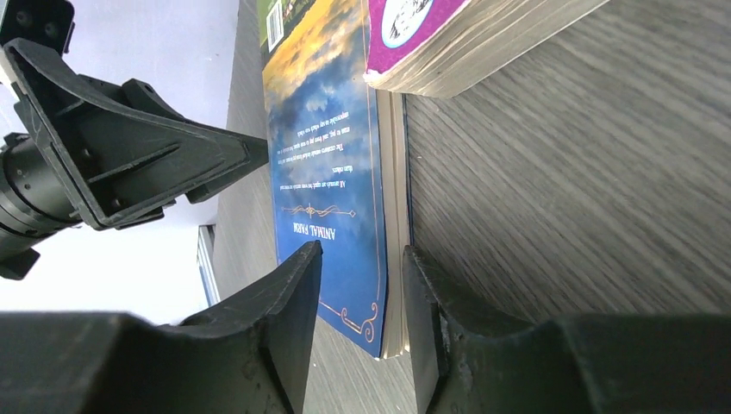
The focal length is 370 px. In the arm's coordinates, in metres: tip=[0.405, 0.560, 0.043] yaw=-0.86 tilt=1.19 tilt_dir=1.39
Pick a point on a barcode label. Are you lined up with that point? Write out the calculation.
Barcode label: at (275, 25)
Where the gripper would land, going straight down: (372, 248)
Offset right in the picture ≈ -0.112 m
Offset up in the picture ≈ 0.126 m
Picture right, in the arm's axes = (cos(yaw), sin(yaw)) = (cos(-0.86), sin(-0.86)) = (0.652, -0.758)
Picture up, in the arm's axes = (-sin(yaw), cos(yaw)) = (0.758, 0.652)
Move = offset right × picture right + offset up × picture up = -0.112 × (0.652, -0.758) + 0.126 × (0.758, 0.652) = (0.022, 0.167) m
Goal = tip + move = (0.405, 0.560) + (0.022, 0.167) = (0.427, 0.727) m
Length of the move = √(0.022² + 0.167²) = 0.168 m
Lined up (within 0.02 m)? 0.168 ≥ 0.02, so no
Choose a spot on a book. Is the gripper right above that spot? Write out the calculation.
Book: at (336, 127)
Where the gripper would land, going straight down: (372, 248)
Offset right in the picture ≈ -0.030 m
Offset up in the picture ≈ 0.052 m
Picture right, in the arm's axes = (cos(yaw), sin(yaw)) = (cos(-0.86), sin(-0.86)) = (0.652, -0.758)
Picture up, in the arm's axes = (-sin(yaw), cos(yaw)) = (0.758, 0.652)
Move = offset right × picture right + offset up × picture up = -0.030 × (0.652, -0.758) + 0.052 × (0.758, 0.652) = (0.020, 0.057) m
Goal = tip + move = (0.405, 0.560) + (0.020, 0.057) = (0.425, 0.617) m
Length of the move = √(0.020² + 0.057²) = 0.060 m
Lined up (within 0.02 m)? 0.060 ≥ 0.02, so no
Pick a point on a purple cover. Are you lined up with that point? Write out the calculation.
Purple cover: at (407, 21)
Where the gripper would land, going straight down: (372, 248)
Offset right in the picture ≈ 0.045 m
Offset up in the picture ≈ 0.071 m
Picture right, in the arm's axes = (cos(yaw), sin(yaw)) = (cos(-0.86), sin(-0.86)) = (0.652, -0.758)
Picture up, in the arm's axes = (-sin(yaw), cos(yaw)) = (0.758, 0.652)
Move = offset right × picture right + offset up × picture up = 0.045 × (0.652, -0.758) + 0.071 × (0.758, 0.652) = (0.083, 0.012) m
Goal = tip + move = (0.405, 0.560) + (0.083, 0.012) = (0.488, 0.572) m
Length of the move = √(0.083² + 0.012²) = 0.084 m
Lined up (within 0.02 m)? 0.084 ≥ 0.02, so no
